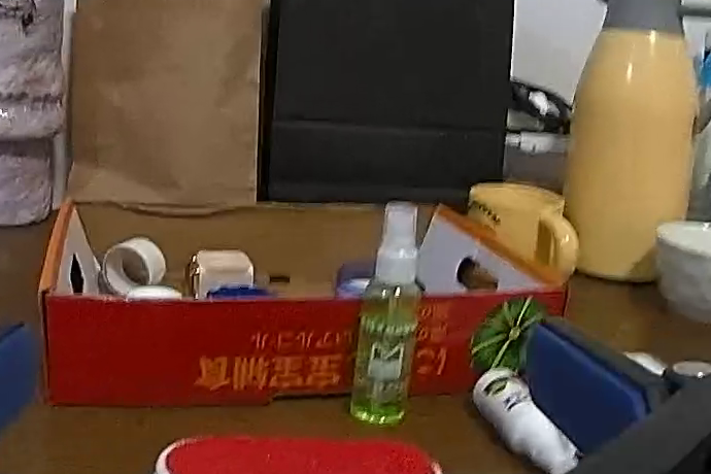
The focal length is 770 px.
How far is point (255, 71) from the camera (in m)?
0.817
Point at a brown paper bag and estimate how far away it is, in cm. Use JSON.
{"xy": [166, 89], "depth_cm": 81.1}
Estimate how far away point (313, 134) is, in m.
0.791
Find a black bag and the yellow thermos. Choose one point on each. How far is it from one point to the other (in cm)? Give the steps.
Black bag: pixel (387, 68), depth ≈ 79.0 cm
Yellow thermos: pixel (635, 130), depth ≈ 69.9 cm
Gap in the image plane ≈ 24.4 cm
Depth gap = 79.0 − 69.9 = 9.1 cm
Total distance = √(gap in the image plane² + depth gap²) = √(24.4² + 9.1²) = 26.0 cm
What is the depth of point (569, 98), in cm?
93.3
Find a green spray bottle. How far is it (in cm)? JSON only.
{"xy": [384, 346], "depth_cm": 41.2}
